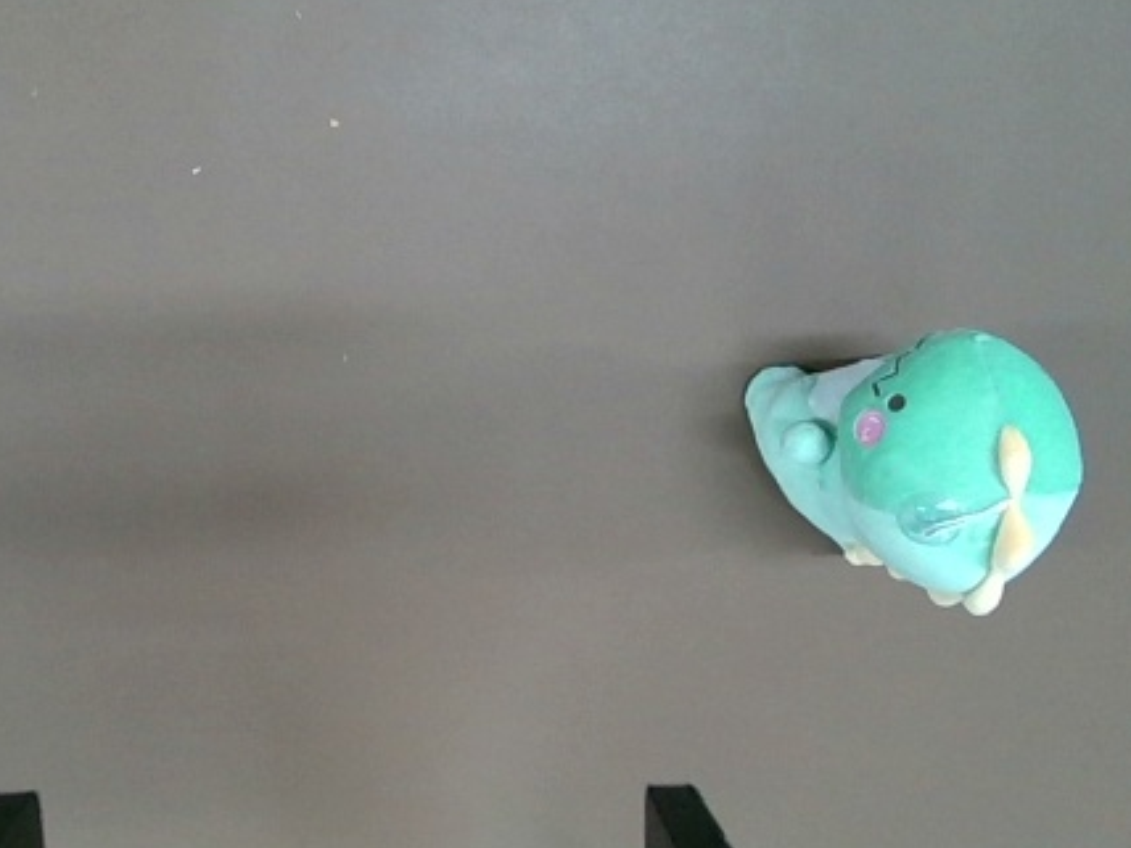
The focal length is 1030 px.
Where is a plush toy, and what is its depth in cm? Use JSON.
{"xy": [931, 458], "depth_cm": 45.6}
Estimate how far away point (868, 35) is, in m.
0.566
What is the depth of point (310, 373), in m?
0.615
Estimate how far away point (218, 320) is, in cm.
60.6
